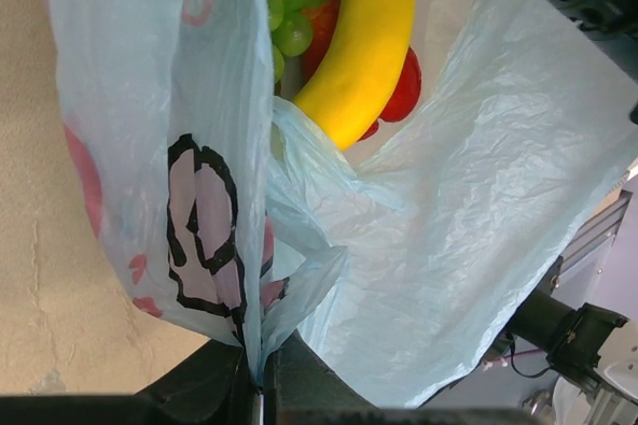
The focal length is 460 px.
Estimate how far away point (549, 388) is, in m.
0.854
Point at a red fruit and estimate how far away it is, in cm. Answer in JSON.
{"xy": [405, 97], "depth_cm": 20.8}
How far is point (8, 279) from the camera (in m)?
0.210
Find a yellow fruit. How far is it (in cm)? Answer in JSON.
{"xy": [342, 98], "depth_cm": 18.9}
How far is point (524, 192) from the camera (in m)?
0.189
